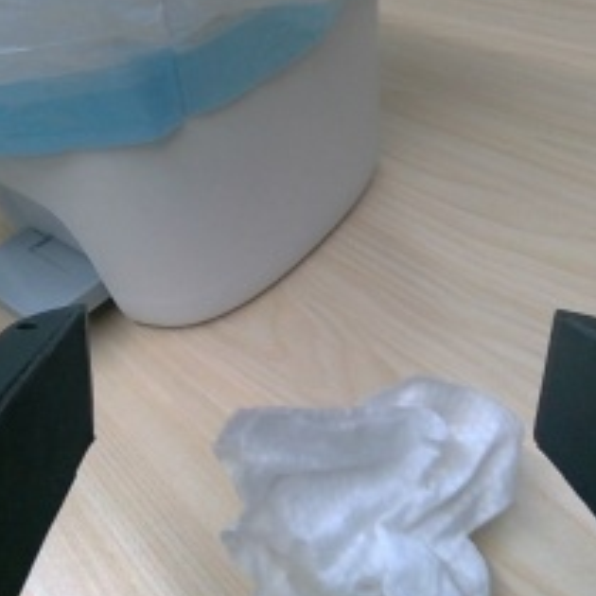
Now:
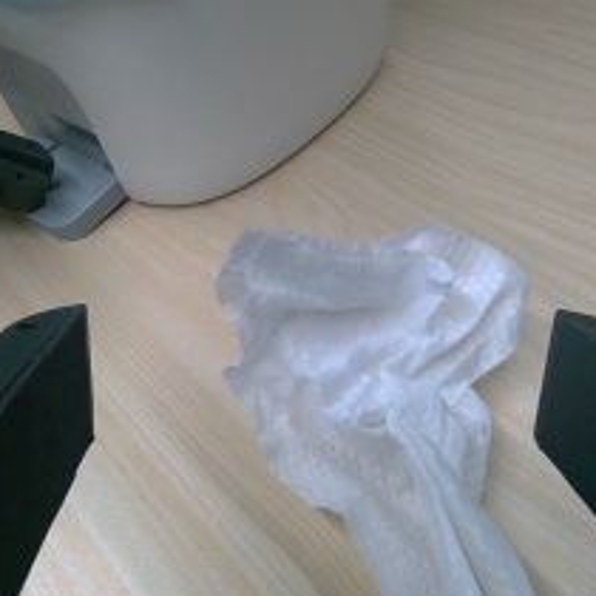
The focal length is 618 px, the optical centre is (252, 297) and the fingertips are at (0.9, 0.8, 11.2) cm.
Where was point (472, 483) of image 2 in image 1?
out of view
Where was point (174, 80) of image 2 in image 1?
[170, 221]
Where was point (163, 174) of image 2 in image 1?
[162, 301]
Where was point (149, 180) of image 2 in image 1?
[148, 305]
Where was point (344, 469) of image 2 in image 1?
out of view
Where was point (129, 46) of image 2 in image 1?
[126, 194]
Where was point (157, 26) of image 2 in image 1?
[154, 176]
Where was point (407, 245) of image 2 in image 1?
[401, 399]
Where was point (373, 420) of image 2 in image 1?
[369, 583]
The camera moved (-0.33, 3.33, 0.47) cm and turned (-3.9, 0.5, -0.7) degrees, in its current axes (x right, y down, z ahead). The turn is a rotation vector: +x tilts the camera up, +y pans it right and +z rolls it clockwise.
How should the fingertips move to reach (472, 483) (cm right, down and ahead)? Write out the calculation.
Match in image 1: out of view, so can't triangulate
Estimated depth ≈ 17.0 cm
Right of the camera = (x - centre x) * depth / focal length = (472 - 252) * 17.0 / 618 = 6.1 cm
Down from the camera = (y - centre y) * depth / focal length = (483 - 297) * 17.0 / 618 = 5.1 cm
Offset = (right, down, depth) - fingertips = (6.1, 5.1, 17.0) - (0.9, 0.8, 11.2) = (5.2, 4.3, 5.8) cm
Between the fingers? no
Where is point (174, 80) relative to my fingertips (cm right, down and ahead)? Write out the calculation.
Match in image 1: (170, 221)
Lens distortion: small
Without the rotation = (170, 221) rotated by (3.9, -0.5, 0.7) degrees = (165, 177)
Disparity in y = 177 - 80 = 97 px
Pixels from centre = 177 - 297 = -120 px
Depth = (focal length * move down - pixels from centre * move ahead) / disparity = (618 * 3.33 - (-120) * 0.47) / 97 = (2057.94 - (-56.4)) / 97 = 2114.34 / 97 = 21.8 cm
Right of the camera = (x - centre x) * depth / focal length = (174 - 252) * 21.8 / 618 = -2.8 cm
Down from the camera = (y - centre y) * depth / focal length = (80 - 297) * 21.8 / 618 = -7.7 cm
Offset = (right, down, depth) - fingertips = (-2.8, -7.7, 21.8) - (0.9, 0.8, 11.2) = (-3.7, -8.5, 10.6) cm
Between the fingers? no
